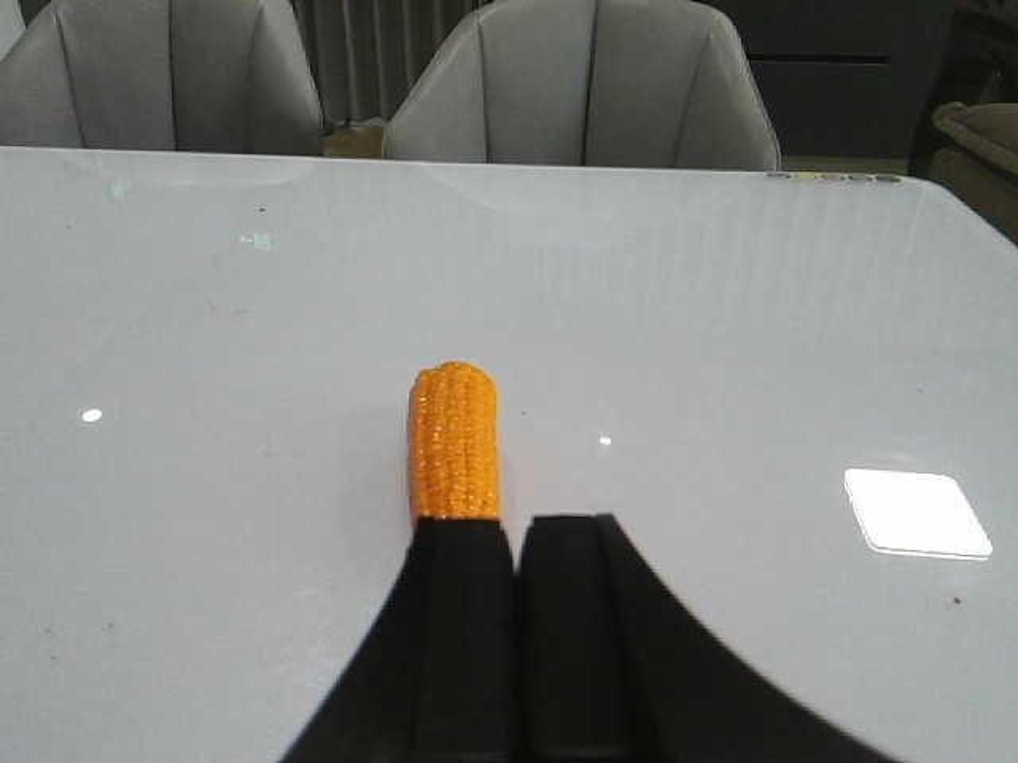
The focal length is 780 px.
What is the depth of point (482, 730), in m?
0.07
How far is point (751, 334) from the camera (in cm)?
53.1
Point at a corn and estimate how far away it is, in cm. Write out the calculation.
Pixel: (454, 401)
Edges: (409, 440), (495, 439)
Size in pixels = sqrt((495 - 409)^2 + (440 - 439)^2) = 86 px
Real size: about 4.0 cm
Distance from the camera = focal length * real size / size in pixels = 780 * 4.0 / 86 = 36.3 cm
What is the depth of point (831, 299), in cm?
58.0
